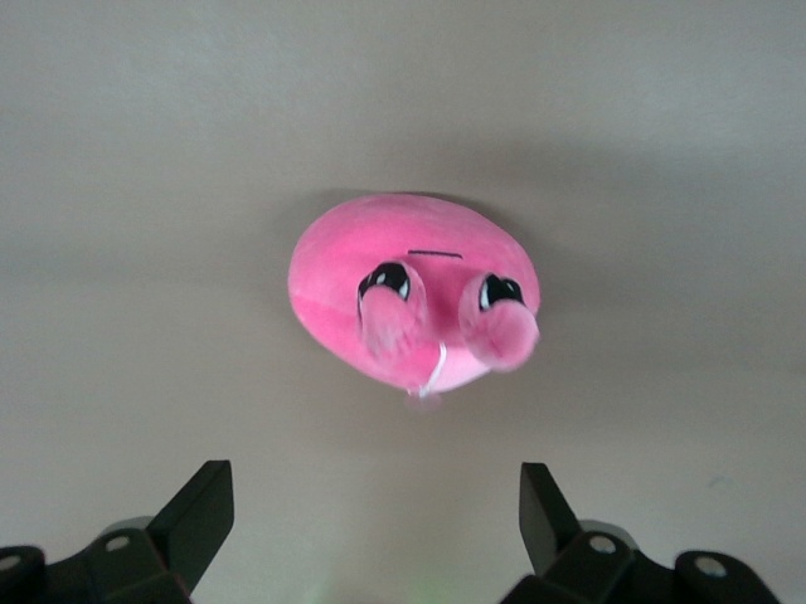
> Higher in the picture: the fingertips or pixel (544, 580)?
the fingertips
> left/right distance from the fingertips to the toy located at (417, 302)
right: 1.6 centimeters
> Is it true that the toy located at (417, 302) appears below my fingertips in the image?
no
